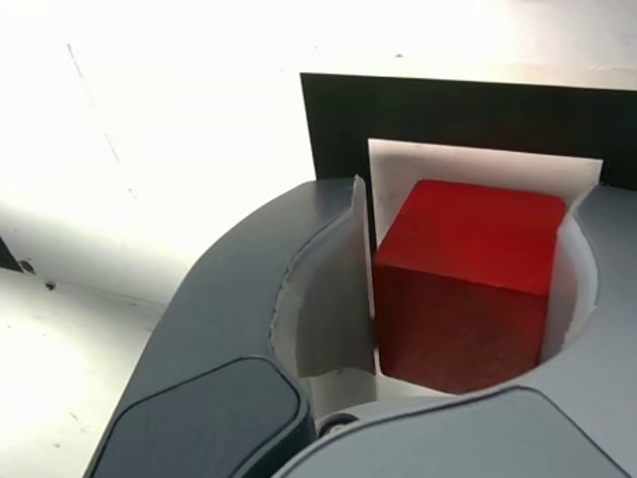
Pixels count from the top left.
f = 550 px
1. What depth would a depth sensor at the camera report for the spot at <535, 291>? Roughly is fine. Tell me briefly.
Its depth is about 112 mm.
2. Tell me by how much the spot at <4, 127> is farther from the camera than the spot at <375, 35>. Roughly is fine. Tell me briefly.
80 mm.
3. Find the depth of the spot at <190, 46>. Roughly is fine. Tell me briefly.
The depth is 156 mm.
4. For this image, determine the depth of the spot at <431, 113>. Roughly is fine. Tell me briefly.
It's about 138 mm away.
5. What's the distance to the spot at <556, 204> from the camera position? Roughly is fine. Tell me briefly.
About 135 mm from the camera.
